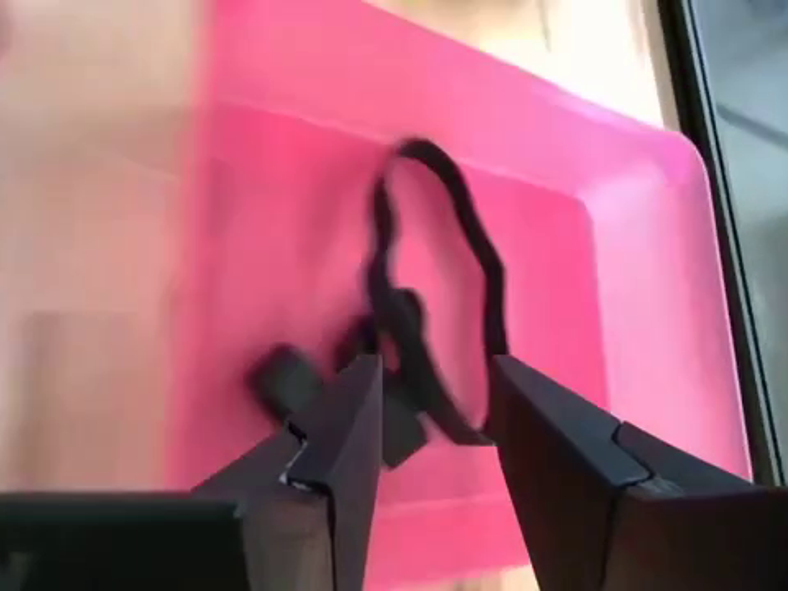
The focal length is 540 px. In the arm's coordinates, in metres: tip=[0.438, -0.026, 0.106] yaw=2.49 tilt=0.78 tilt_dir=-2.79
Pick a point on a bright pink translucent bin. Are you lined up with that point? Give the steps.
Bright pink translucent bin: pixel (332, 81)
Going straight down, the gripper lands at: (285, 413)
Offset right in the picture ~ 0.002 m
Offset up in the picture ~ 0.128 m
Picture right, in the arm's axes = (cos(yaw), sin(yaw)) = (cos(2.49), sin(2.49)) = (-0.795, 0.606)
Picture up, in the arm's axes = (-sin(yaw), cos(yaw)) = (-0.606, -0.795)
Move = offset right * picture right + offset up * picture up = 0.002 * (-0.795, 0.606) + 0.128 * (-0.606, -0.795) = (-0.079, -0.101) m
Goal = tip + move = (0.438, -0.026) + (-0.079, -0.101) = (0.359, -0.127) m
Length of the move = sqrt((-0.079)**2 + (-0.101)**2) = 0.128 m
Lined up (within 0.02 m)? 0.128 >= 0.02, so no
